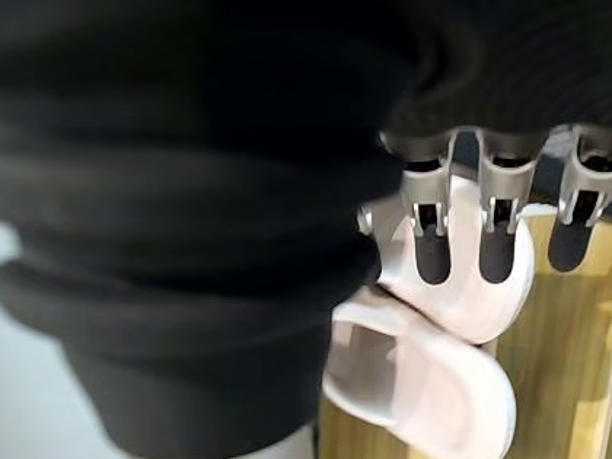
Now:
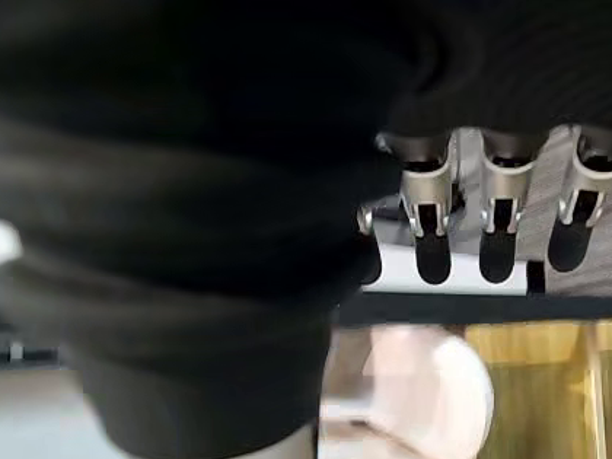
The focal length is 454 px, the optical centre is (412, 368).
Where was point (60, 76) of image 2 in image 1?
on the gripper
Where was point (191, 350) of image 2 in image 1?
on the gripper
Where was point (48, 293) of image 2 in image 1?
on the gripper
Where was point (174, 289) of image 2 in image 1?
on the gripper
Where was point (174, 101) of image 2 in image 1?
on the gripper
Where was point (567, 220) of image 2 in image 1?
on the gripper
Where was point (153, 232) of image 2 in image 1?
on the gripper
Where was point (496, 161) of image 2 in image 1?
on the gripper
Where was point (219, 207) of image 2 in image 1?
on the gripper
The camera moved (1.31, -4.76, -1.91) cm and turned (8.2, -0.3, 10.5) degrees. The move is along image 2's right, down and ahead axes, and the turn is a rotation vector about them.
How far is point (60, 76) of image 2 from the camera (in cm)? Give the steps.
Same point in image 1: it moves with the camera, so can't triangulate
Depth: about 3.3 cm
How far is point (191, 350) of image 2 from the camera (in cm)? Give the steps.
Same point in image 1: it moves with the camera, so can't triangulate
Depth: about 5.3 cm
